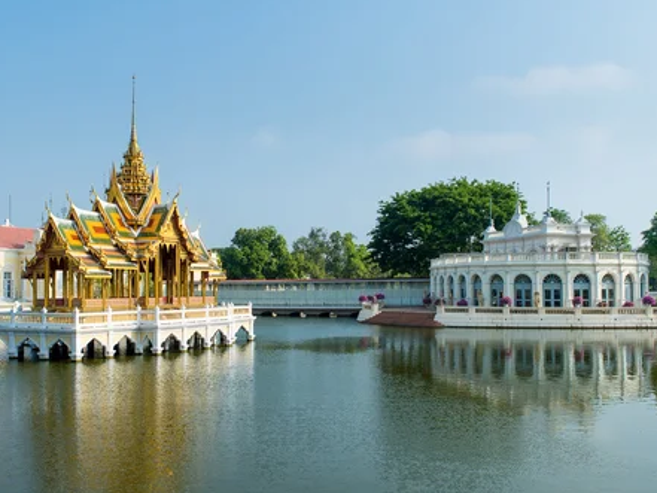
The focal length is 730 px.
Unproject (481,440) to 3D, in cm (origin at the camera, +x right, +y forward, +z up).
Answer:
(324, 1570, -411)

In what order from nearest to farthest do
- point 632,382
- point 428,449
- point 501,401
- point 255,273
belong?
point 428,449, point 501,401, point 632,382, point 255,273

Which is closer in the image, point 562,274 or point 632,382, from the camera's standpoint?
point 632,382

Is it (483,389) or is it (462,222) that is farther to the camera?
(462,222)

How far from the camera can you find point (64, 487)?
12.1 m

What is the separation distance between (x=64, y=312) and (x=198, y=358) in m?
6.02

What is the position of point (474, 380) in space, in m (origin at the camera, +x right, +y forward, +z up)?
(4.73, 24.08, -4.36)

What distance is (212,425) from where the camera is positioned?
54.9 ft

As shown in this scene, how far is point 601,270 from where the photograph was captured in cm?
4889

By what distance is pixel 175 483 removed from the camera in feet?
40.9

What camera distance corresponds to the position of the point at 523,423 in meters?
17.5

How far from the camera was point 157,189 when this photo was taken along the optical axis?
3465cm

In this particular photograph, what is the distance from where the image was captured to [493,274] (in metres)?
50.7

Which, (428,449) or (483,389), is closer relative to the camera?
(428,449)

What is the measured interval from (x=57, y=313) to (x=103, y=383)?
706 cm

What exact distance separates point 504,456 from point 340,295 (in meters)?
48.3

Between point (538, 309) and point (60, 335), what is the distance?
2855cm

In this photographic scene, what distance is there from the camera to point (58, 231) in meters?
28.6

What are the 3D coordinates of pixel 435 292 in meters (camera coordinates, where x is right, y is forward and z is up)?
(8.30, 57.35, -3.59)

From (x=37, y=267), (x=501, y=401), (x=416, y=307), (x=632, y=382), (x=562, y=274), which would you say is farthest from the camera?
(x=416, y=307)

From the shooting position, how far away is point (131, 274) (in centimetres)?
3290

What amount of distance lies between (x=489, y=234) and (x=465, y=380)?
3770cm

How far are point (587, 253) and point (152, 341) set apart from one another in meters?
30.8
